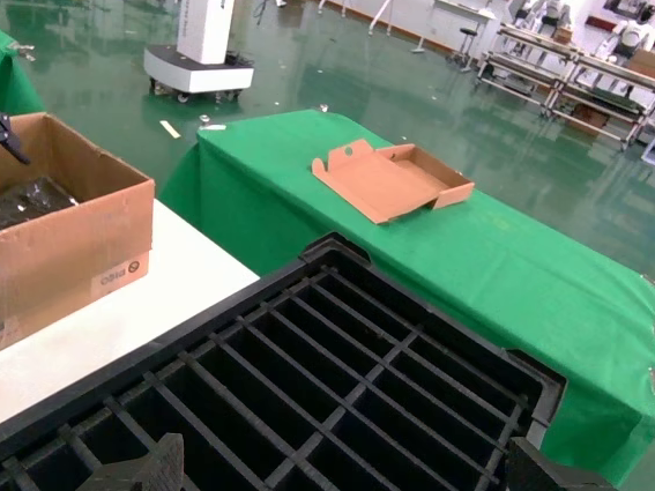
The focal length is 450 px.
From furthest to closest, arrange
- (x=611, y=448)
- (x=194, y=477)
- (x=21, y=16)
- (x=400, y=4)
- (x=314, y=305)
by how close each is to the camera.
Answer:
(x=400, y=4), (x=21, y=16), (x=611, y=448), (x=314, y=305), (x=194, y=477)

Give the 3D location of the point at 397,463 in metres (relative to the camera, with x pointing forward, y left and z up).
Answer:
(0.418, -0.066, -0.204)

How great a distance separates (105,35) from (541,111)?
213.36 inches

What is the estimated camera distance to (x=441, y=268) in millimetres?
983

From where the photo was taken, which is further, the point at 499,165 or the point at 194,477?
the point at 499,165

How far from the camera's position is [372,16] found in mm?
7704

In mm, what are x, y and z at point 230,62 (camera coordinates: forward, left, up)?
(3323, 714, 1341)

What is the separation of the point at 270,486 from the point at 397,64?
645.1cm

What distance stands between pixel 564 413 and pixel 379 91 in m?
4.460

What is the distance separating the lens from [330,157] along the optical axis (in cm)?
121.3

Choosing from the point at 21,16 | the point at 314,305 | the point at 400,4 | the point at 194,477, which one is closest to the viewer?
the point at 194,477

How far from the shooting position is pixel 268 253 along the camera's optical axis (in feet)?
3.839

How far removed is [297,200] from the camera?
3.477ft

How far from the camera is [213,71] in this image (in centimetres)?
311.2

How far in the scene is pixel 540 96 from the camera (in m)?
6.331

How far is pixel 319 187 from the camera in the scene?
1122 mm

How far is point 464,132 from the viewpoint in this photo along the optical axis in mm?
4550

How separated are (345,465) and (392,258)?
0.605 m

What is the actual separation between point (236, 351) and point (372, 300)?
19.6 centimetres

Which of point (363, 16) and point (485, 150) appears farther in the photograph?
point (363, 16)

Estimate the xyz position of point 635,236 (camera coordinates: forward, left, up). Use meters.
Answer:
(3.609, -2.445, 0.073)

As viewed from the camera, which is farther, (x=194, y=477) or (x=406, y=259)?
(x=406, y=259)

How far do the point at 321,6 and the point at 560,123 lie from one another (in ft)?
14.783
